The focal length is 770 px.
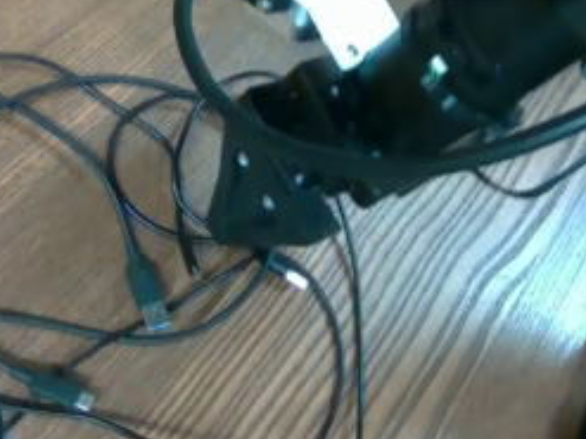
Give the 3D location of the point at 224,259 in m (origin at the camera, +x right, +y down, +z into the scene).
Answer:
(-0.037, 0.022, 0.450)

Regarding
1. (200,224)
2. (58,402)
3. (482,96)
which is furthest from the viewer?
(200,224)

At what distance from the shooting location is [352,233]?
0.480 metres

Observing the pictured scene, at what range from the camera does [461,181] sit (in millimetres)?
519

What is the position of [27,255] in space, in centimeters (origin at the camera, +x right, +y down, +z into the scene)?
(-13.5, 1.7, 41.8)

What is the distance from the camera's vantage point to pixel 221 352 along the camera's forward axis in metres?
0.434

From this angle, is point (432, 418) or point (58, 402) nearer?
point (58, 402)

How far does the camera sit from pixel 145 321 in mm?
422

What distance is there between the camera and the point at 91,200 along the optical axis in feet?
1.432

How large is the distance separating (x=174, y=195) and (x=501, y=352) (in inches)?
8.93

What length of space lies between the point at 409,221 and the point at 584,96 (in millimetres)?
203

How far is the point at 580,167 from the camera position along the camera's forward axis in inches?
21.87

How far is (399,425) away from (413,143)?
20.4 cm

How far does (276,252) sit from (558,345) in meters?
0.203

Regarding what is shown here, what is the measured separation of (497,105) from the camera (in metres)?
0.296

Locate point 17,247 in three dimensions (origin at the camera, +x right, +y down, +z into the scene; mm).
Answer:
(-140, 13, 418)

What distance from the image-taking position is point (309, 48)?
512 mm

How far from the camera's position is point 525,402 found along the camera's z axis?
484mm

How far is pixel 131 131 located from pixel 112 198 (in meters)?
0.043

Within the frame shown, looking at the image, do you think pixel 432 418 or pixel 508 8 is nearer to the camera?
pixel 508 8

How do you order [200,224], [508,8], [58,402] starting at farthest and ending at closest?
1. [200,224]
2. [58,402]
3. [508,8]

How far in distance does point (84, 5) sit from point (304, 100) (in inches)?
8.42

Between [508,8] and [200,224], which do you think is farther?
[200,224]
